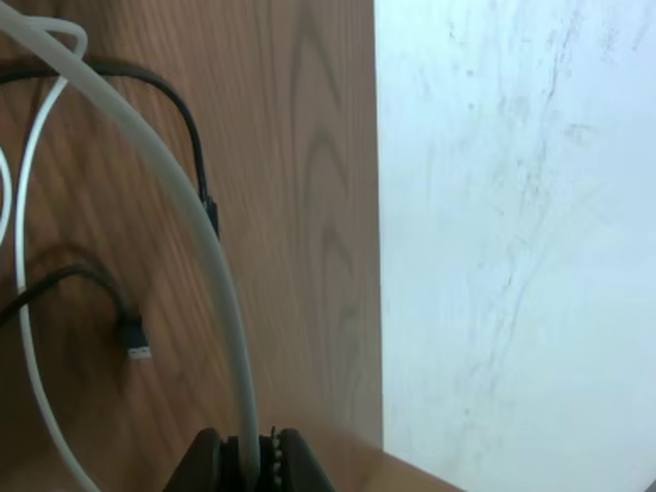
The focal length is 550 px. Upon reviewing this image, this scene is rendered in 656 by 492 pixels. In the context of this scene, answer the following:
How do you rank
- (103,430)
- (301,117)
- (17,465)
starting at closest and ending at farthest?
(17,465), (103,430), (301,117)

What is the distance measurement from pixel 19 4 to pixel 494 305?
1.777 ft

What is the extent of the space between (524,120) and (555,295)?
199 mm

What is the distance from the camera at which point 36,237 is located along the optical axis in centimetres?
22.2

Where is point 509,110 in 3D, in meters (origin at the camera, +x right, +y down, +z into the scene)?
(0.137, -0.104, 0.450)

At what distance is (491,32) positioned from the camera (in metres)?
0.41

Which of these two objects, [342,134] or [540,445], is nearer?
[342,134]

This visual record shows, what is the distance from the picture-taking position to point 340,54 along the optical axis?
0.42 m

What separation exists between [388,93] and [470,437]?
58.0 centimetres

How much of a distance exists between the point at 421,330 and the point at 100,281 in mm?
521

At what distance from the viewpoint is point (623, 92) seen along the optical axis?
404 mm

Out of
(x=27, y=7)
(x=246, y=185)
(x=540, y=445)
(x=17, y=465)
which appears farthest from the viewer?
(x=540, y=445)

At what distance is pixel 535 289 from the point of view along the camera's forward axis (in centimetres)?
57.5

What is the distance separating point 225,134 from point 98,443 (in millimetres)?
195

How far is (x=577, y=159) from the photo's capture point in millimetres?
454

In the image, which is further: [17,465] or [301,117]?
[301,117]

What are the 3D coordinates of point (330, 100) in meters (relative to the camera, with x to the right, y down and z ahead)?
(0.000, -0.111, 0.427)

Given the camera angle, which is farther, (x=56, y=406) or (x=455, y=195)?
(x=455, y=195)

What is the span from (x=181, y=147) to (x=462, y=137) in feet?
0.91

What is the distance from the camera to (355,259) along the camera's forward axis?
59.2 cm

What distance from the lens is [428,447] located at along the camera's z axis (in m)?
0.96

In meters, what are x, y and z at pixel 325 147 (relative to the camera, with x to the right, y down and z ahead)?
(-0.004, -0.078, 0.443)

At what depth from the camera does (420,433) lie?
3.071ft
